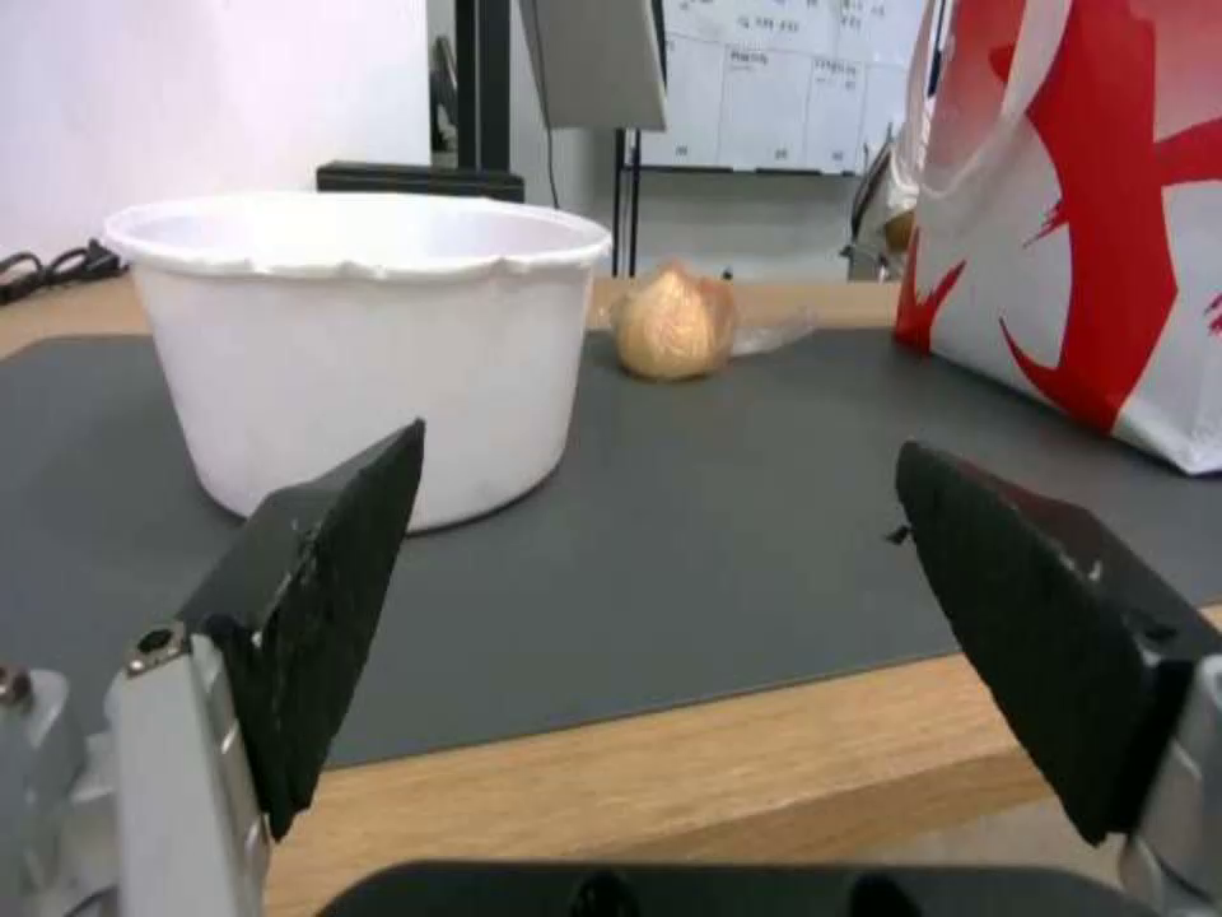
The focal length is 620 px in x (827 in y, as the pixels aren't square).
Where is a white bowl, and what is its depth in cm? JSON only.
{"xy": [320, 320], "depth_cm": 22.0}
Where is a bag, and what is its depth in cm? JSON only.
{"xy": [1063, 275], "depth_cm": 41.1}
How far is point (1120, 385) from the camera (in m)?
0.39
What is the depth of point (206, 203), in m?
0.34
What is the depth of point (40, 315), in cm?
50.4
